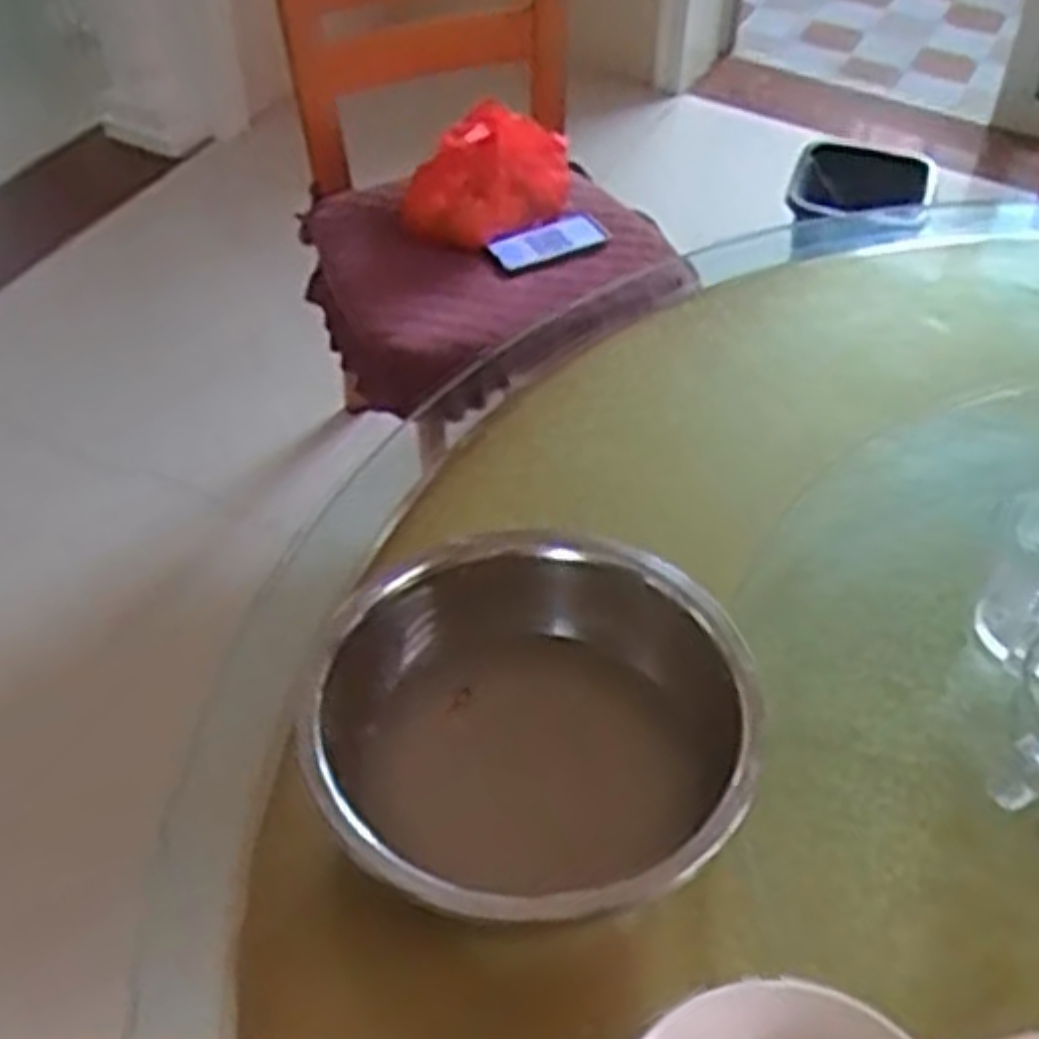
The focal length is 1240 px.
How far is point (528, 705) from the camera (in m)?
0.67
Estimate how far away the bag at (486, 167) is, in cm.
165.1
